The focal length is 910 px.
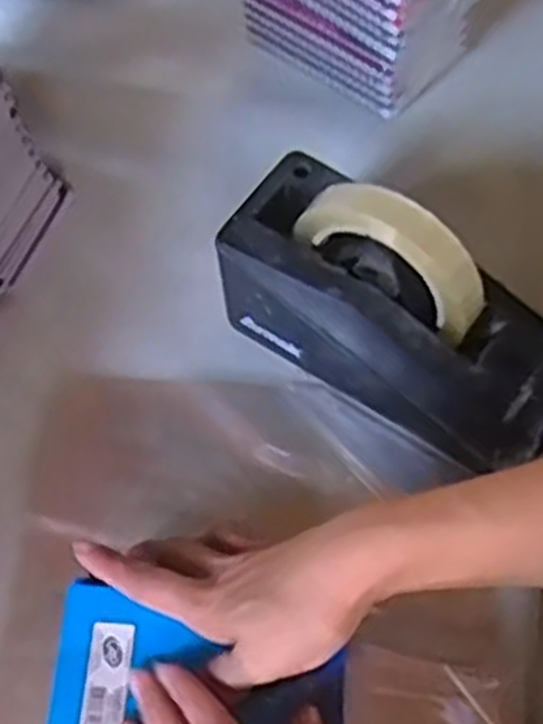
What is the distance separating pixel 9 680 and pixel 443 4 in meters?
0.464

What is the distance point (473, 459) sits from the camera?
1.607 feet

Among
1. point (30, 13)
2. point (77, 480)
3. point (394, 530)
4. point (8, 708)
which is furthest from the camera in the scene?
point (30, 13)

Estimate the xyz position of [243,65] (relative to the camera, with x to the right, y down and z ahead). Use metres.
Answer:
(-0.019, -0.203, 0.630)

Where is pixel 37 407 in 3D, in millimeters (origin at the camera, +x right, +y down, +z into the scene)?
(-137, 27, 535)

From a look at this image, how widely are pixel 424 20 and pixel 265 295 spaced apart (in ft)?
0.695

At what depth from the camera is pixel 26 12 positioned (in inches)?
26.89

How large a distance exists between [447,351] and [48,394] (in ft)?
0.771

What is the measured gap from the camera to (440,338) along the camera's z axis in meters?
0.464

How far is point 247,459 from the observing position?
515mm

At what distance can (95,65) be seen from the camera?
654 mm

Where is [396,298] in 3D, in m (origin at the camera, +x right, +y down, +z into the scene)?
(0.062, -0.032, 0.458)

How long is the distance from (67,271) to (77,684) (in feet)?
0.865

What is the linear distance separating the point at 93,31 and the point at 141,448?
331 mm

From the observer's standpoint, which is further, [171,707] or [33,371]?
[33,371]

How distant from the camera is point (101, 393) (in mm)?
538

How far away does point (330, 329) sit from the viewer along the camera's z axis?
476 mm

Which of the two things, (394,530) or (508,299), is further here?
(508,299)

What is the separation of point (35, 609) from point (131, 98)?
0.351 metres

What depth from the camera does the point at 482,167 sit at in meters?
0.618

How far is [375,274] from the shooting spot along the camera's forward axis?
1.519 ft

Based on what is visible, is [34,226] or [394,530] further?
[34,226]

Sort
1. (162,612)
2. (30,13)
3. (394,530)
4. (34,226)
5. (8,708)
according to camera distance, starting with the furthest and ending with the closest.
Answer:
(30,13) > (34,226) > (8,708) > (162,612) > (394,530)
